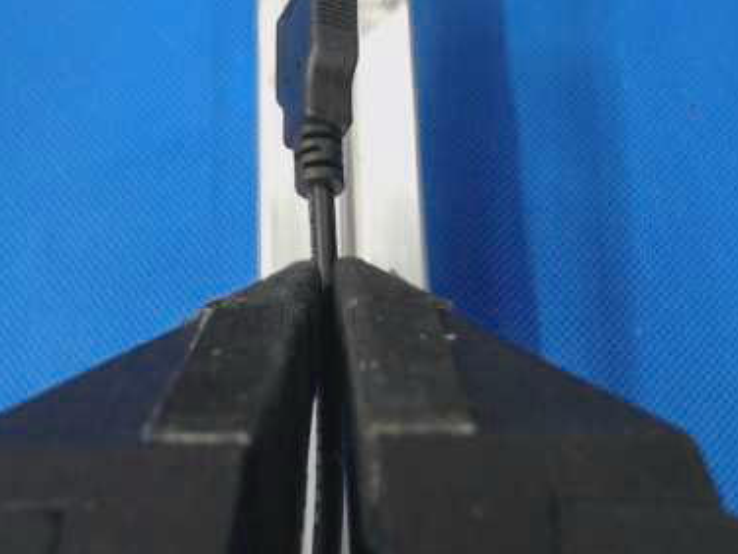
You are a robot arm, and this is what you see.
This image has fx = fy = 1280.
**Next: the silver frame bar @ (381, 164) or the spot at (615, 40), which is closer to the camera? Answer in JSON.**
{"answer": "silver frame bar @ (381, 164)"}

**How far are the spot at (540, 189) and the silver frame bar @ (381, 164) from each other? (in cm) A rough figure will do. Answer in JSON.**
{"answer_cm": 5}

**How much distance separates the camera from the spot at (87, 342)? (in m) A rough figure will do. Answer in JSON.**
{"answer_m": 0.24}

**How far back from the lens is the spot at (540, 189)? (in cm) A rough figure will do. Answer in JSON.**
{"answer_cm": 26}

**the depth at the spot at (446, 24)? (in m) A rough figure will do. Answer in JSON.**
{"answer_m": 0.27}

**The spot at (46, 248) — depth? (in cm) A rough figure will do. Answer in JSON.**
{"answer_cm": 25}

